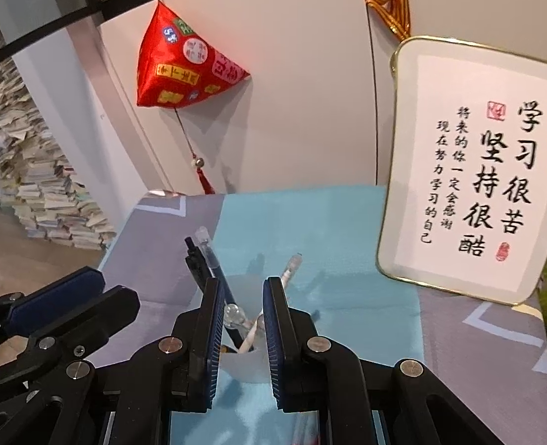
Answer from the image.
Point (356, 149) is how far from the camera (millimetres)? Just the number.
604
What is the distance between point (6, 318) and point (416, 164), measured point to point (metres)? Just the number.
0.319
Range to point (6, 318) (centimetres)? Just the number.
9.3
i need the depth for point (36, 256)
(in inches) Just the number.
49.5
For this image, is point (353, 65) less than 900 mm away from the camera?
yes
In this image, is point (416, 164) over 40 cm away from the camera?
no
